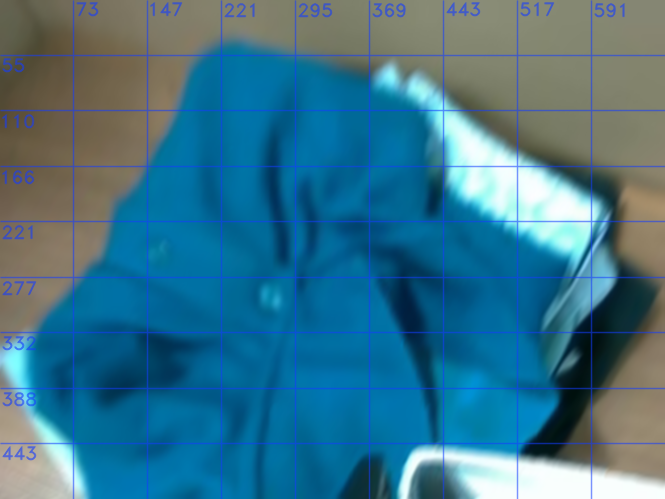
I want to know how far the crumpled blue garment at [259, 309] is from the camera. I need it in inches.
roughly 13.2 in
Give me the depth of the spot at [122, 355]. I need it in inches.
roughly 12.3 in
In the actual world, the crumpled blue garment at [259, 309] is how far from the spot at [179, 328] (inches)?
roughly 1.5 in
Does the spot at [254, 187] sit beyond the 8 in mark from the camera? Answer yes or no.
yes
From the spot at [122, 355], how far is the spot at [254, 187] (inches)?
roughly 4.0 in
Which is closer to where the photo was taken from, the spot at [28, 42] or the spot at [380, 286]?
the spot at [380, 286]
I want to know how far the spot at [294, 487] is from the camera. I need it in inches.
roughly 10.2 in
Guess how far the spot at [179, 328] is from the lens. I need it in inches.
roughly 13.1 in
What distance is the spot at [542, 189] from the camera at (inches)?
roughly 12.9 in
